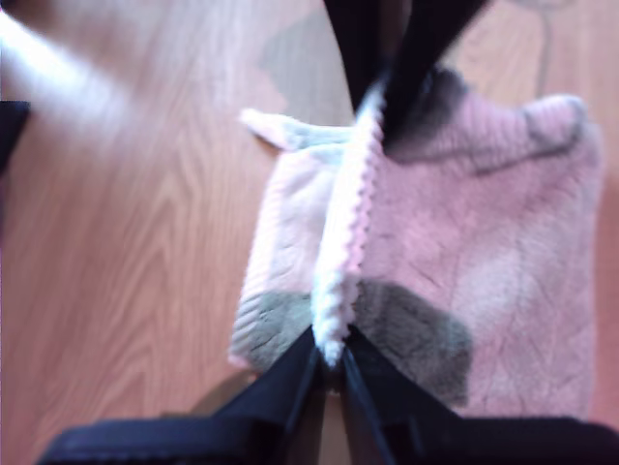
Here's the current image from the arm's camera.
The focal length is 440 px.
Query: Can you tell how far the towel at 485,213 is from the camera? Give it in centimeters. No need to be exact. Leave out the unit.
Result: 19
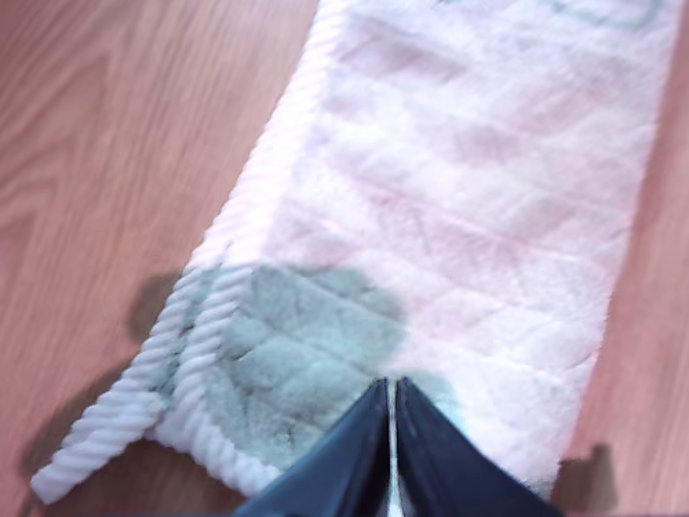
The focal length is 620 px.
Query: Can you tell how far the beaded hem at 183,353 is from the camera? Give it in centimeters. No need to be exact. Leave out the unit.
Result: 22
